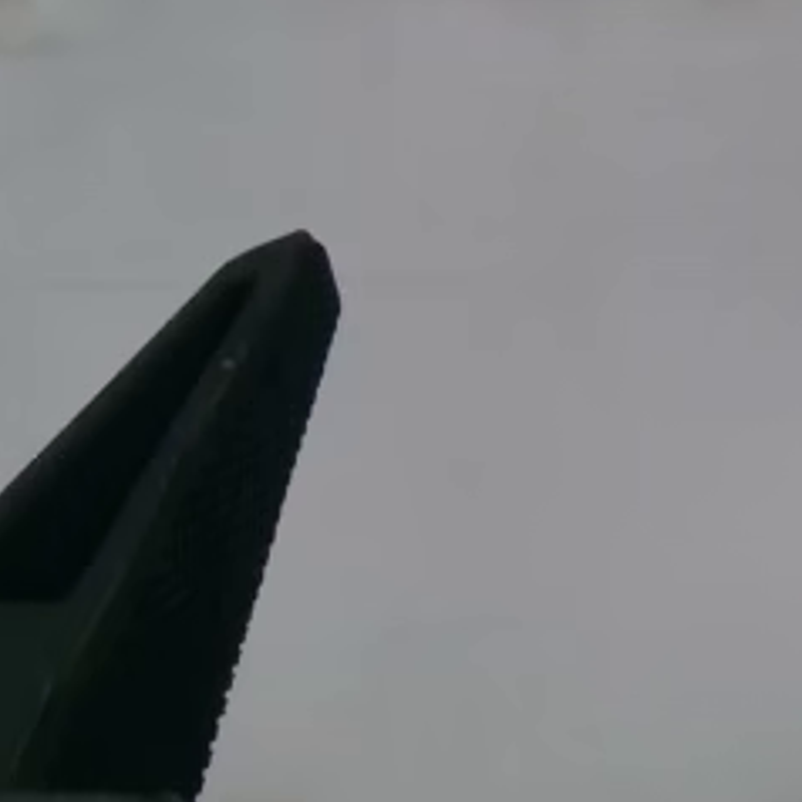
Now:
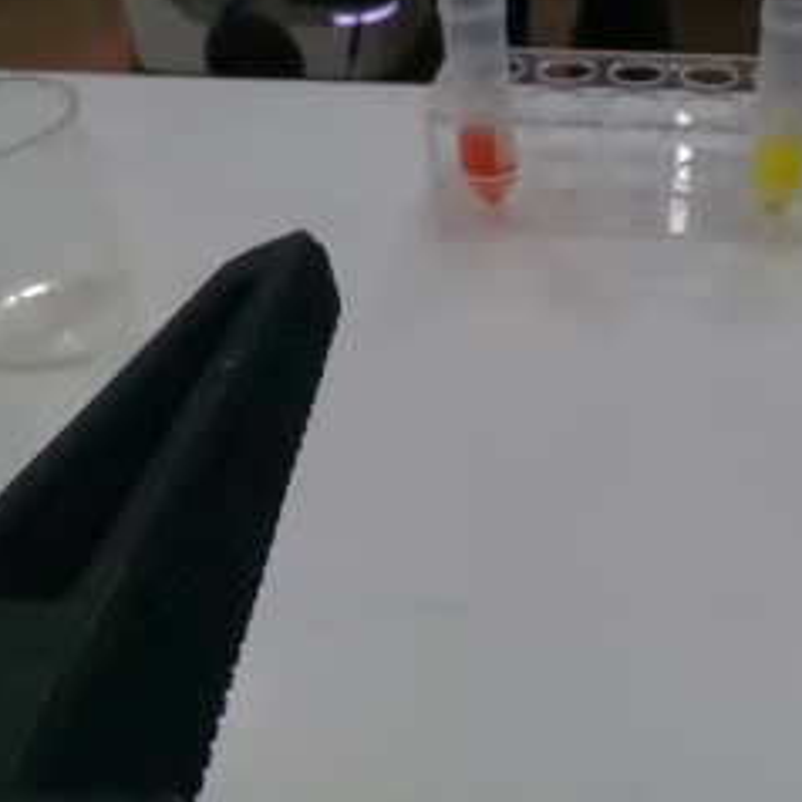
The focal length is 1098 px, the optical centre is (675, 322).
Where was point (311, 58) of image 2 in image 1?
out of view
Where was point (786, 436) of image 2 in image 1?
[775, 119]
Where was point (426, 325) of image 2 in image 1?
[366, 21]
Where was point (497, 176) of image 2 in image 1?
out of view
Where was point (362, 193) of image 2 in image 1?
out of view
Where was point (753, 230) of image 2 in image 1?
out of view
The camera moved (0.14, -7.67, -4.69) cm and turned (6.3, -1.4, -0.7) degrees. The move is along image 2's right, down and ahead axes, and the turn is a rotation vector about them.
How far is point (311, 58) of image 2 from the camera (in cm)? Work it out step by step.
In image 1: out of view, so can't triangulate
Depth ≈ 223.2 cm
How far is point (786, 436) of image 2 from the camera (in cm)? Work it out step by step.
In image 1: (775, 119)
Lens distortion: small
Without the rotation = (775, 119) rotated by (-6.3, 1.4, 0.7) degrees = (802, 243)
Shift in y = 243 - 436 = -193 px
Pixels from centre = 243 - 322 = -79 px
Depth = (focal length · move down - pixels from centre · move ahead) / shift = (1098 · (-7.67) - (-79) · (-4.69)) / (-193) = (-8421.66 - 370.51) / (-193) = -8792.17 / (-193) = 45.6 cm
